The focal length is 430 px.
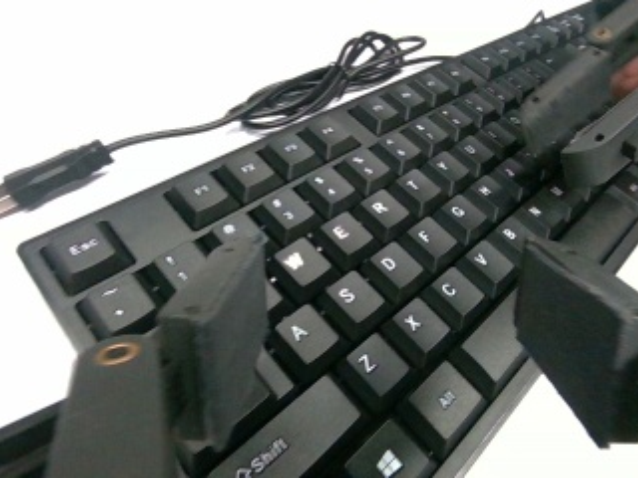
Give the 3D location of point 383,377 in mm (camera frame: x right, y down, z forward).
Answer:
(18, 38, 117)

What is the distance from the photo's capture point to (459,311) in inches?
5.22

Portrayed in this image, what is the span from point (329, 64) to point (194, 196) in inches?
4.64

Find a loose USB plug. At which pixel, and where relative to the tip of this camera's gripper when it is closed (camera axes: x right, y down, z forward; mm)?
(16, 188), offset (-121, -25, 42)

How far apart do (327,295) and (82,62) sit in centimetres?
17.6

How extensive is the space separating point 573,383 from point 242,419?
75mm

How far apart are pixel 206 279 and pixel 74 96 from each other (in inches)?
6.55

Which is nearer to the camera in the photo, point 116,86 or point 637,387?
point 637,387

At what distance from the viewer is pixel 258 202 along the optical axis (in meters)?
0.151

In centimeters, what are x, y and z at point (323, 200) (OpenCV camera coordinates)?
(0.2, -1.4, 15.2)

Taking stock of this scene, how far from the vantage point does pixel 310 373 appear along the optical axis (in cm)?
11.8

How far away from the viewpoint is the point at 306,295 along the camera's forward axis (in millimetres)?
132

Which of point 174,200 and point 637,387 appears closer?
point 637,387

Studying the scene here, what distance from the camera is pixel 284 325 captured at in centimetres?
12.3

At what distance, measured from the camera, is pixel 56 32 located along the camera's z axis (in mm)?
229

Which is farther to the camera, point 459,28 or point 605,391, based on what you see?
point 459,28

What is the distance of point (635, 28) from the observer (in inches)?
6.21

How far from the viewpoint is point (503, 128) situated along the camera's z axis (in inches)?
7.65
